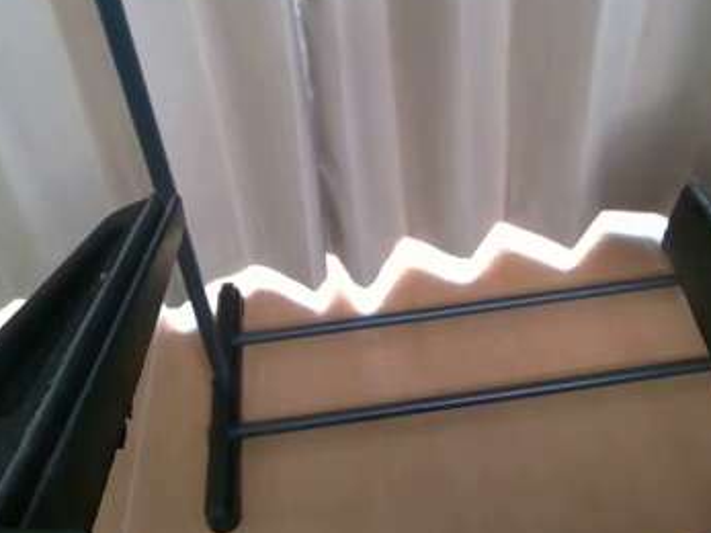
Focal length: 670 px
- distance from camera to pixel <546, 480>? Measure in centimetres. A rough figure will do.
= 83
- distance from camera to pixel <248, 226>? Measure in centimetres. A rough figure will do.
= 104
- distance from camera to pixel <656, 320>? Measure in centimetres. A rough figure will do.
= 100
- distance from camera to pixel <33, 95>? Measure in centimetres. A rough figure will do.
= 84
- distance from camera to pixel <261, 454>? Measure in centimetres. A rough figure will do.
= 90
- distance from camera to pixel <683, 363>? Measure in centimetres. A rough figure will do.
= 92
